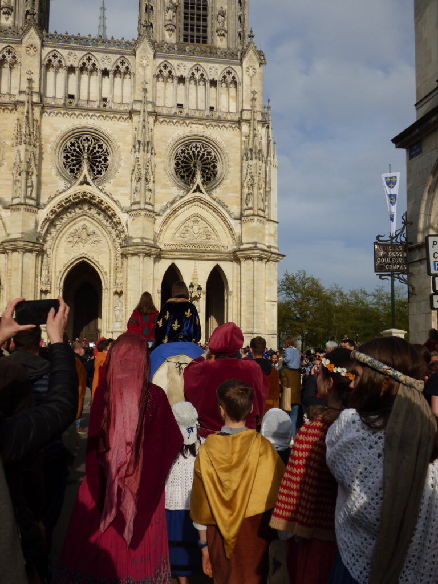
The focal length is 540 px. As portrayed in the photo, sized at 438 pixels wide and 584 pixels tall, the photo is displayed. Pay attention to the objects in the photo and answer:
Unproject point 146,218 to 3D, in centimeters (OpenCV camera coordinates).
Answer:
(-398, -408, 2959)

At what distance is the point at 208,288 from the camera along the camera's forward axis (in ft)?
113

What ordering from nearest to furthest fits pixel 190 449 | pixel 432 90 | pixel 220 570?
pixel 220 570 < pixel 190 449 < pixel 432 90

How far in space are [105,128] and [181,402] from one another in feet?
95.3

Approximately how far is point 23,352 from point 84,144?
1147 inches

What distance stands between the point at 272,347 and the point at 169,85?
16573mm

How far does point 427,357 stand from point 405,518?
442 centimetres

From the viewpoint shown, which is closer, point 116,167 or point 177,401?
point 177,401

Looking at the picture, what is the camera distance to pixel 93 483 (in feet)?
11.0

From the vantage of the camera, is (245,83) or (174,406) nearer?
(174,406)

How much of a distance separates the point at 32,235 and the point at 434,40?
22291 mm

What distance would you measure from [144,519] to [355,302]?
49281mm

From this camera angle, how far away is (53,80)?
100ft

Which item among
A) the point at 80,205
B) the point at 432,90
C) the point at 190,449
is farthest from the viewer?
the point at 80,205

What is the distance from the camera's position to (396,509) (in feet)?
7.16

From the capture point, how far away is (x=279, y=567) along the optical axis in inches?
117

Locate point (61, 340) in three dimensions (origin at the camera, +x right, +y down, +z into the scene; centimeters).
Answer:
(-71, 22, 242)

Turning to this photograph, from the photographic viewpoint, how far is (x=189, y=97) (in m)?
32.0

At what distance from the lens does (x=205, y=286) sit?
101ft

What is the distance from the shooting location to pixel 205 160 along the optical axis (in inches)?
1256

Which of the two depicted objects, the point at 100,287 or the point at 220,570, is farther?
the point at 100,287

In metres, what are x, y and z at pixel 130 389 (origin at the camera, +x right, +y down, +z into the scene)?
(-0.53, 0.59, 3.25)

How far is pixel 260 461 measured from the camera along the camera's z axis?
3293 mm
